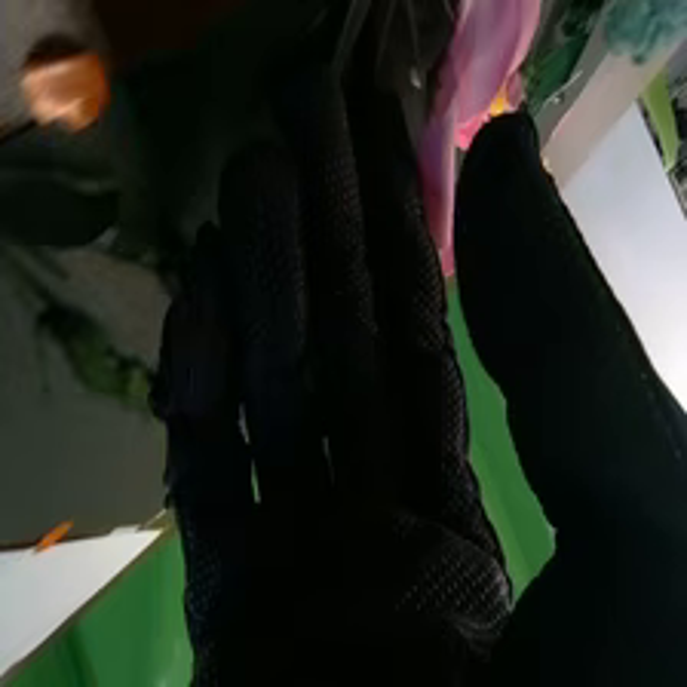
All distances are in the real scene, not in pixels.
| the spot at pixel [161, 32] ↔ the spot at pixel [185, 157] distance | 3 cm. |
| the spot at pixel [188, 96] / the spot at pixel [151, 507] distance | 28 cm. |
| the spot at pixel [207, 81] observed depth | 10 cm. |
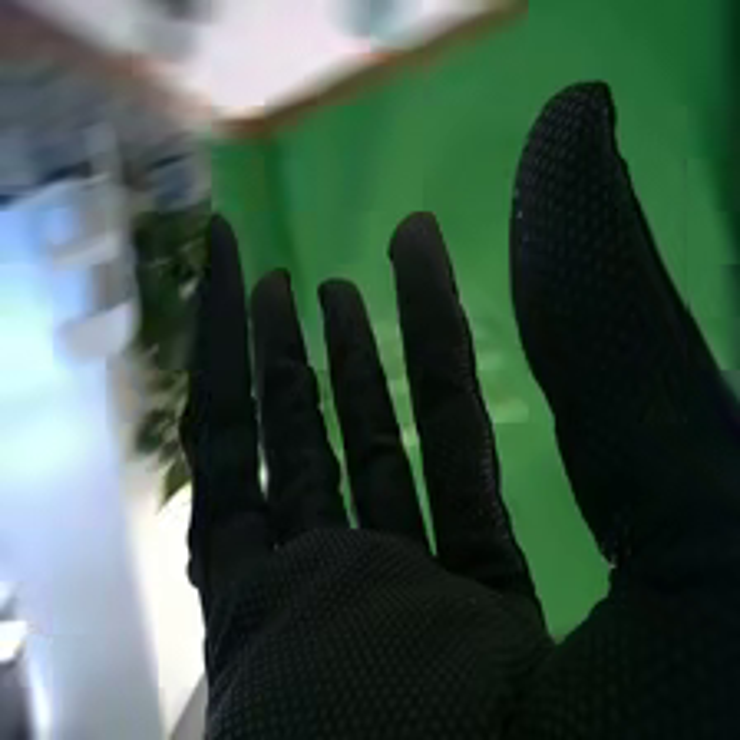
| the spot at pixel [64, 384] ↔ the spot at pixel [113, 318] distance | 52 cm. |
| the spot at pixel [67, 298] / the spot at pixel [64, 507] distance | 82 cm. |
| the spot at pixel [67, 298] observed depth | 232 cm. |
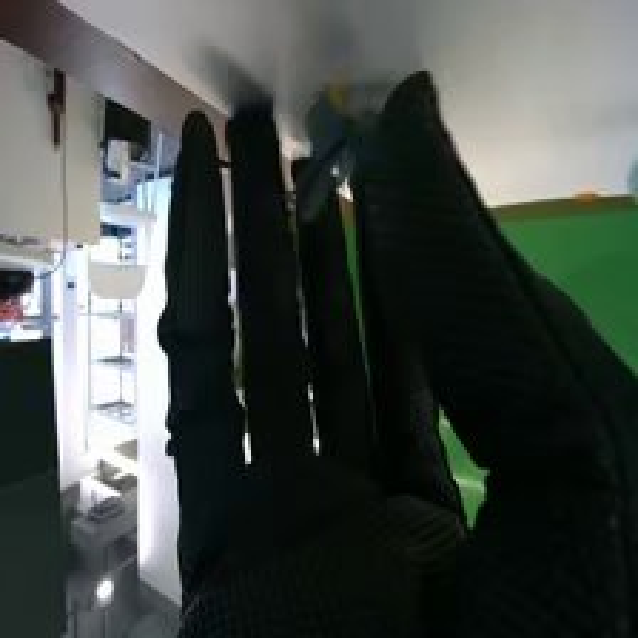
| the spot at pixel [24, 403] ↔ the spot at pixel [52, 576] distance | 22 cm. |
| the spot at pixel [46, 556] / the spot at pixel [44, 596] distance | 4 cm. |
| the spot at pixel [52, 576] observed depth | 67 cm. |
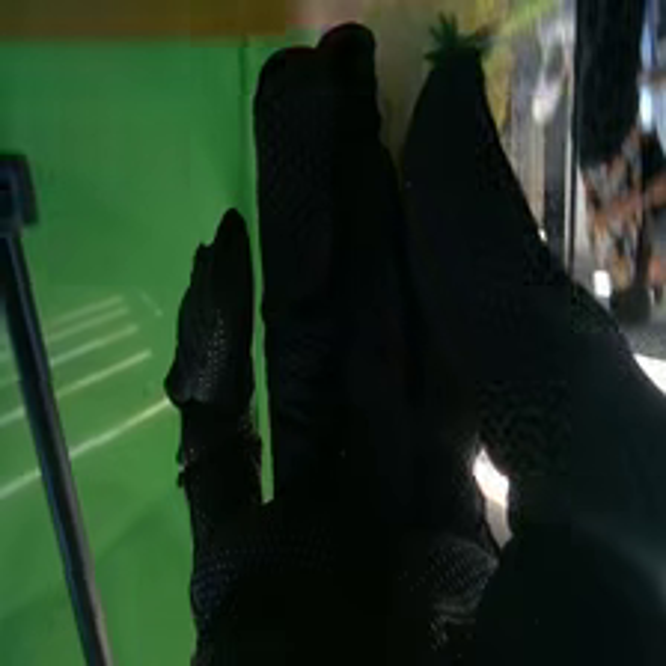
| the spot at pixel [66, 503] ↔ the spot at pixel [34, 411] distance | 5 cm. |
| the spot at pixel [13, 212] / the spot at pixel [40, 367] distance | 7 cm. |
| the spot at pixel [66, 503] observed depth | 28 cm. |
